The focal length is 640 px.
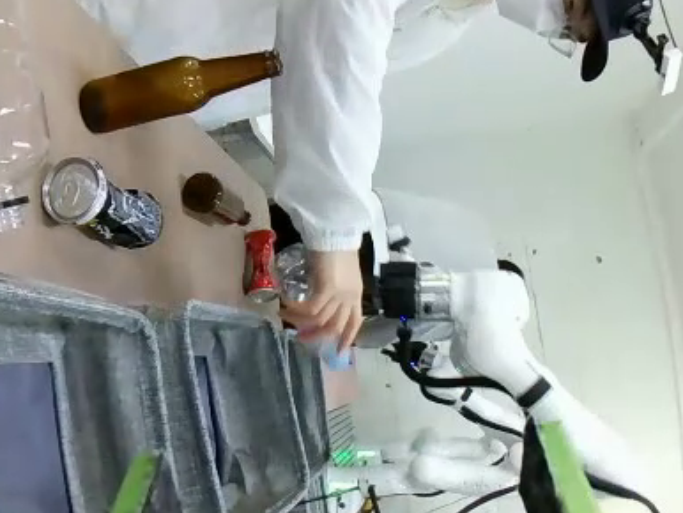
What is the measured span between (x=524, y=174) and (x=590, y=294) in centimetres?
81.8

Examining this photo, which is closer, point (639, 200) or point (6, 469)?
point (6, 469)

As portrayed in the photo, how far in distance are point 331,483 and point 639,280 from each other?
2.369m

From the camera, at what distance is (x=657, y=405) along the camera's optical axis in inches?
134.14

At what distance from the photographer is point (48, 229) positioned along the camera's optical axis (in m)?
0.481

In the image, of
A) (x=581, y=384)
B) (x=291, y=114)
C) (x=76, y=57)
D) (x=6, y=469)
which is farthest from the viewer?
(x=581, y=384)

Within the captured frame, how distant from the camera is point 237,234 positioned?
102.7cm

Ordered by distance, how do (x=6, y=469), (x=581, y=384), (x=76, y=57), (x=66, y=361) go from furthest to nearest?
1. (x=581, y=384)
2. (x=76, y=57)
3. (x=66, y=361)
4. (x=6, y=469)

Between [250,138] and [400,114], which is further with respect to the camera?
[400,114]

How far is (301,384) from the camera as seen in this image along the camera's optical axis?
108.6 cm

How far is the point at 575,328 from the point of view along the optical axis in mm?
3580

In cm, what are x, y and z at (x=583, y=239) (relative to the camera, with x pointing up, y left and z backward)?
(10.7, -143.5, -363.8)

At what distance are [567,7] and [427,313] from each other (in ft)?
1.662

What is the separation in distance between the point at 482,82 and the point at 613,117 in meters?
0.948

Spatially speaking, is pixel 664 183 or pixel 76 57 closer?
pixel 76 57

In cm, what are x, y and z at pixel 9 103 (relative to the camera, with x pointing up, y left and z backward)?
(9.3, 19.6, -34.0)

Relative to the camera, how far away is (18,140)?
1.159 feet

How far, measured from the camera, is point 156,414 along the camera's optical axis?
46.3 cm

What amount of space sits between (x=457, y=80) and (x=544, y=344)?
5.191ft

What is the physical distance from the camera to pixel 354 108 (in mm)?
655

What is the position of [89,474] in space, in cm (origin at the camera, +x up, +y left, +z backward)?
(-16.8, 19.4, -44.8)

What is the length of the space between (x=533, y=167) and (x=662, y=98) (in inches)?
36.87

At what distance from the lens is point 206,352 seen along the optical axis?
29.62 inches
